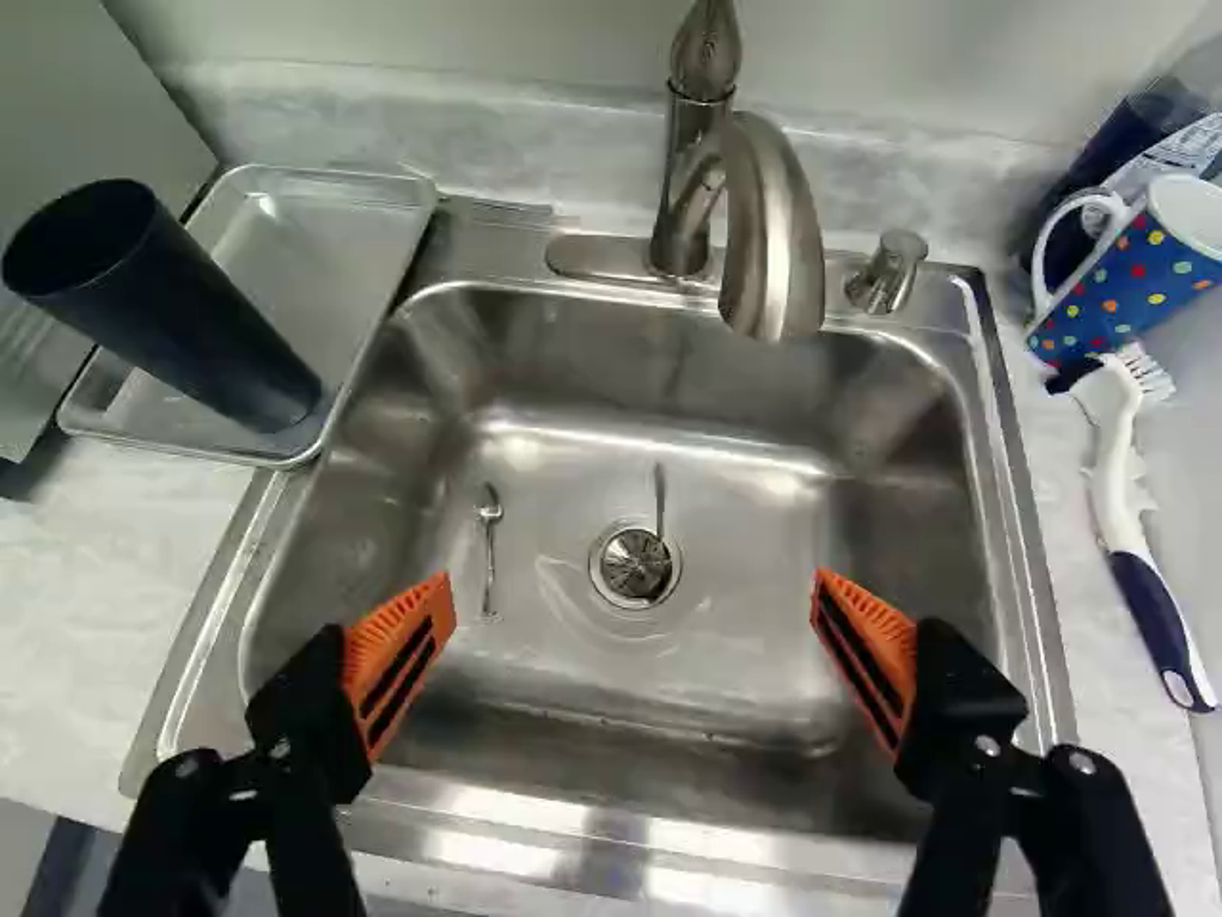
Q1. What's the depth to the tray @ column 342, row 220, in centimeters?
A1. 48.1 cm.

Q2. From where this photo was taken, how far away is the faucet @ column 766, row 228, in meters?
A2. 0.207 m.

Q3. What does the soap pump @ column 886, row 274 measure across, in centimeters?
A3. 4.5 cm.

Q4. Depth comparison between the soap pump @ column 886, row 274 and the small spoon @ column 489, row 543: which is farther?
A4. The small spoon.

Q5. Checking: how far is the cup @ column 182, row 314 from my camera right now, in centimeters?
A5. 26.8 cm.

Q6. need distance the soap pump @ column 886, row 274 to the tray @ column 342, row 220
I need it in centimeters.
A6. 54.8 cm.

